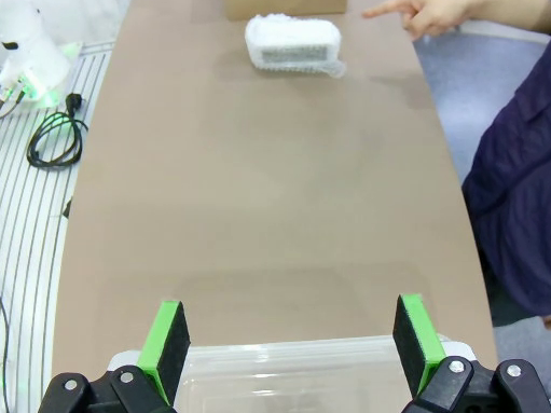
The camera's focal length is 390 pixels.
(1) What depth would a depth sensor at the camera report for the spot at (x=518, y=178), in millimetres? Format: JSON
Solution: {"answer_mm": 536}
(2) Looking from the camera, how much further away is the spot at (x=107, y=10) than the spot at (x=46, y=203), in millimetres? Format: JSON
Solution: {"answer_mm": 966}
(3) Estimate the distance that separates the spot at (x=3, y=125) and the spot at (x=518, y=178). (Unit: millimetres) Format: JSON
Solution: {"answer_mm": 1128}
